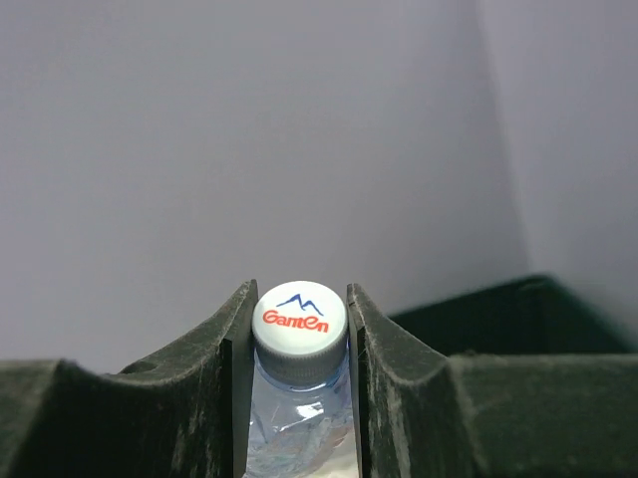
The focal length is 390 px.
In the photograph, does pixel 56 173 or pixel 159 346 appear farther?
pixel 159 346

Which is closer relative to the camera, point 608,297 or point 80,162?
point 608,297

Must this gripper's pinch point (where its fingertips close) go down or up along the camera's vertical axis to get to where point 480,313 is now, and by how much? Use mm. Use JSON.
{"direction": "down", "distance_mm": 101}

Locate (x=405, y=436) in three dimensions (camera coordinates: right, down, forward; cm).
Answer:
(1.2, 2.9, 5.8)

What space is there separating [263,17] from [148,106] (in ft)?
0.734

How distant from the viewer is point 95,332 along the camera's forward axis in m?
0.720

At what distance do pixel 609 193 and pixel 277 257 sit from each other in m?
0.499

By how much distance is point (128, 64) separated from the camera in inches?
22.94

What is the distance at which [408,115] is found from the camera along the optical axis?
0.644 metres

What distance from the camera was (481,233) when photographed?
72.3cm

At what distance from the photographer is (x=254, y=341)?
11.8 cm

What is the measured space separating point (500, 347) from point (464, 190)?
0.919 feet

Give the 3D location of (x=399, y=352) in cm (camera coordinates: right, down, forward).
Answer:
(1.6, 2.3, 8.3)

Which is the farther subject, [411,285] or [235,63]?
[411,285]

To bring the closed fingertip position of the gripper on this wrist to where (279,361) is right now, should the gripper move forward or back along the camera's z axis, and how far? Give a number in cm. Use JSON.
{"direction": "back", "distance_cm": 3.4}

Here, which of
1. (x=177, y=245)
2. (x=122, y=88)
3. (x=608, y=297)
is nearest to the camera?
(x=608, y=297)

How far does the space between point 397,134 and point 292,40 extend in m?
0.222

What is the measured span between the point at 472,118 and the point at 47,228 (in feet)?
2.436

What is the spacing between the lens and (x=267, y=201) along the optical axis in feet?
2.204

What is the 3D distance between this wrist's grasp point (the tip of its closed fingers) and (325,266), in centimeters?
56.9

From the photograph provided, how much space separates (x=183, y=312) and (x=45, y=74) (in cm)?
43.8

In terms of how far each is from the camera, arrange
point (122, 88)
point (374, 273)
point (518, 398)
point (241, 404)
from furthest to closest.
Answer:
point (374, 273)
point (122, 88)
point (241, 404)
point (518, 398)

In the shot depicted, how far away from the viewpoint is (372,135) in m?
0.650

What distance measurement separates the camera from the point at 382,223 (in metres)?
0.702

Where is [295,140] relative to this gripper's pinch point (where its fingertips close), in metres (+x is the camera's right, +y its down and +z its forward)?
(-0.038, -0.186, 0.493)

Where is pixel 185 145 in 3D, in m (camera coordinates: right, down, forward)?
(-0.221, -0.156, 0.631)

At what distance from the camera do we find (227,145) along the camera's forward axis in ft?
2.088
